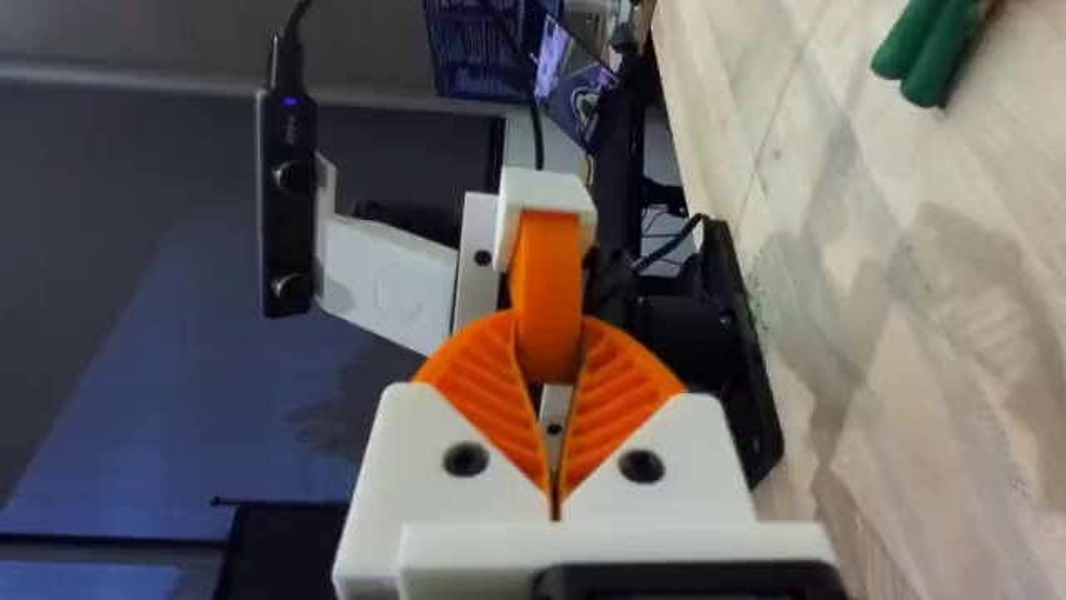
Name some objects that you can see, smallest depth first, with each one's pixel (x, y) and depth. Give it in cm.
green handled pliers: [926, 49]; 23.2 cm
computer monitor: [572, 80]; 104.4 cm

